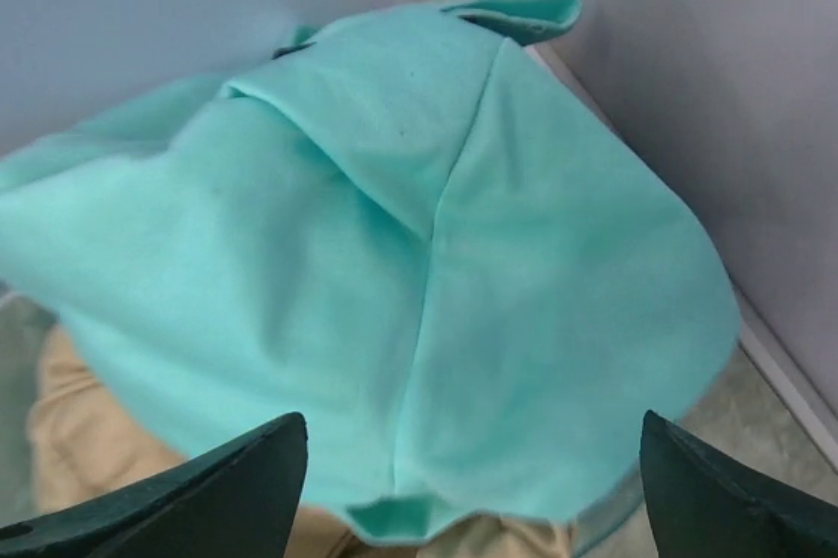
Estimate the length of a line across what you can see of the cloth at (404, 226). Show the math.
Real size ≈ 19.4 cm
Edges: (178, 453), (552, 78)
Size in pixels = √((552 − 178)² + (453 − 78)²) = 530 px
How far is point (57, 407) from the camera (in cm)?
28.8
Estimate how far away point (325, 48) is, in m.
0.178
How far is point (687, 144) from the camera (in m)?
0.281
